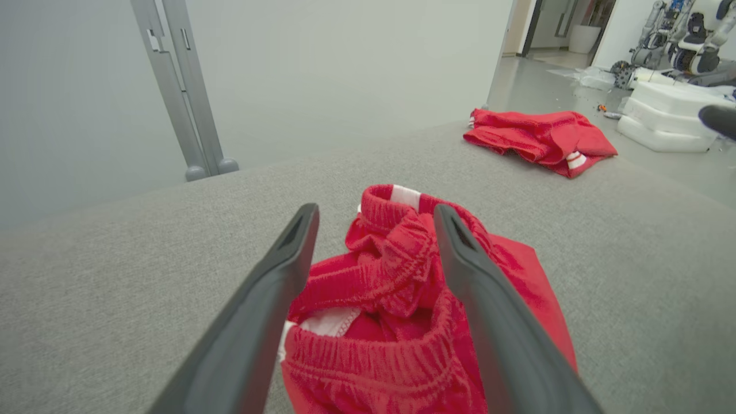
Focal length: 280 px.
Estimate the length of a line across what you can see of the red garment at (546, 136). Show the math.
Real size ≈ 21.7 cm
Edge pixels: (474, 111), (606, 157)
Apparent size = √((606 - 474)² + (157 - 111)²) = 140 px
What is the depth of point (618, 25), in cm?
275.1
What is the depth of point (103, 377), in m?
0.148
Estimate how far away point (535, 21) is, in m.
3.369
